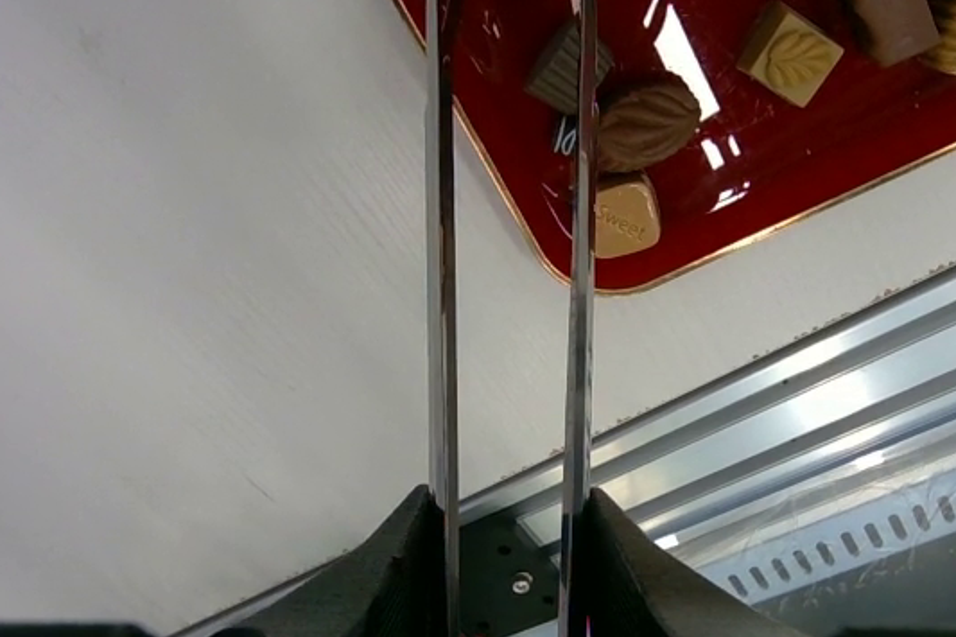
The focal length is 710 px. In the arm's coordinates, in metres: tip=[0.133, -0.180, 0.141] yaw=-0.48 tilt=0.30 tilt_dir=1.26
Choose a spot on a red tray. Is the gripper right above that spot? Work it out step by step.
Red tray: at (766, 162)
Going straight down, the gripper lands at: (529, 272)
Offset right in the picture ~ 0.077 m
Offset up in the picture ~ 0.042 m
Picture right, in the arm's axes = (cos(yaw), sin(yaw)) = (cos(-0.48), sin(-0.48)) = (0.887, -0.462)
Picture up, in the arm's axes = (-sin(yaw), cos(yaw)) = (0.462, 0.887)
Move = offset right * picture right + offset up * picture up = 0.077 * (0.887, -0.462) + 0.042 * (0.462, 0.887) = (0.088, 0.002) m
New position = tip + move = (0.133, -0.180) + (0.088, 0.002) = (0.221, -0.178) m
Distance to move = sqrt(0.088**2 + 0.002**2) = 0.088 m
Lined up (within 0.02 m)? 0.088 >= 0.02, so no
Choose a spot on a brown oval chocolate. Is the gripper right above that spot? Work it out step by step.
Brown oval chocolate: at (648, 126)
Going straight down, the gripper lands at: (529, 272)
Offset right in the picture ~ 0.035 m
Offset up in the picture ~ 0.056 m
Picture right, in the arm's axes = (cos(yaw), sin(yaw)) = (cos(-0.48), sin(-0.48)) = (0.887, -0.462)
Picture up, in the arm's axes = (-sin(yaw), cos(yaw)) = (0.462, 0.887)
Move = offset right * picture right + offset up * picture up = 0.035 * (0.887, -0.462) + 0.056 * (0.462, 0.887) = (0.057, 0.034) m
New position = tip + move = (0.133, -0.180) + (0.057, 0.034) = (0.190, -0.146) m
Distance to move = sqrt(0.057**2 + 0.034**2) = 0.066 m
Lined up (within 0.02 m)? 0.066 >= 0.02, so no
